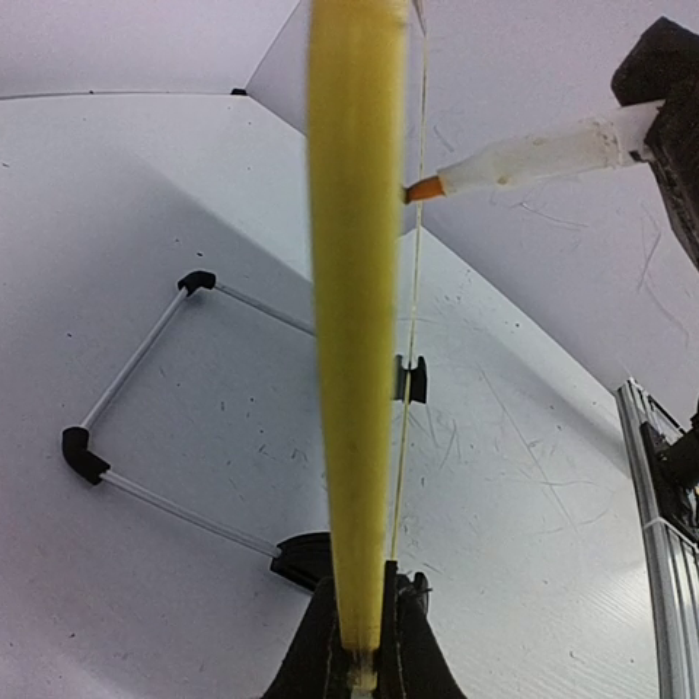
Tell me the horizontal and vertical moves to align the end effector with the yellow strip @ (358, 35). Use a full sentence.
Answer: Getting the TCP in line with the yellow strip @ (358, 35) takes 0.1cm left and 9.3cm up.
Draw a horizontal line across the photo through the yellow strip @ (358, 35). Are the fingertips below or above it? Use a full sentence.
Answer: The fingertips appear below the yellow strip @ (358, 35) in the photo.
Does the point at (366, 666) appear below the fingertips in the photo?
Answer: Yes.
